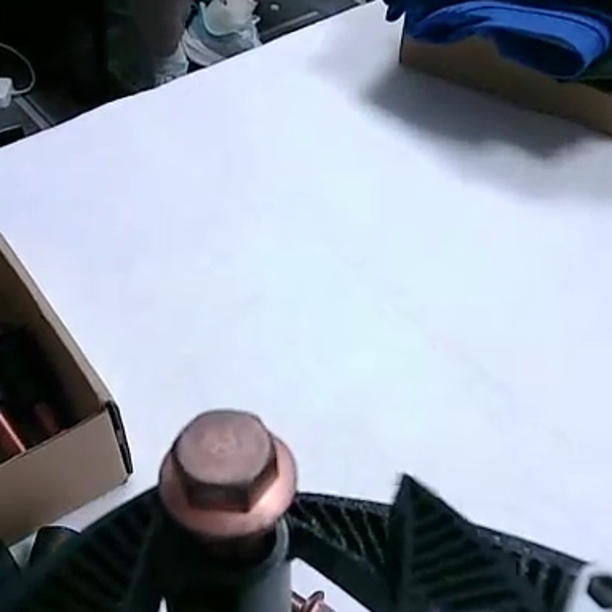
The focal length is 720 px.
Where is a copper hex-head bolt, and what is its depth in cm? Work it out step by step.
Location: (226, 470)
Edge pixels: (180, 433), (274, 526)
Apparent size = sqrt((274 - 180)^2 + (526 - 433)^2) = 132 px
Actual size ≈ 2.1 cm
Distance from the camera = focal length * actual size / apparent size = 720 * 2.1 / 132 = 11.5 cm
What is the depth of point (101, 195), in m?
0.392
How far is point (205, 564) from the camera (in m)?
0.122
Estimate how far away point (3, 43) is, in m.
1.791
